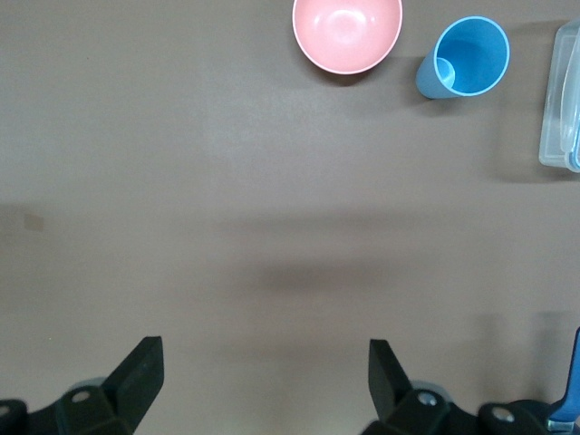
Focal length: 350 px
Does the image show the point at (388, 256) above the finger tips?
yes

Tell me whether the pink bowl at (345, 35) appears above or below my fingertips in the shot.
above

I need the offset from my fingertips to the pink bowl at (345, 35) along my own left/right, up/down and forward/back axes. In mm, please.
86 to the right, 269 up and 339 forward

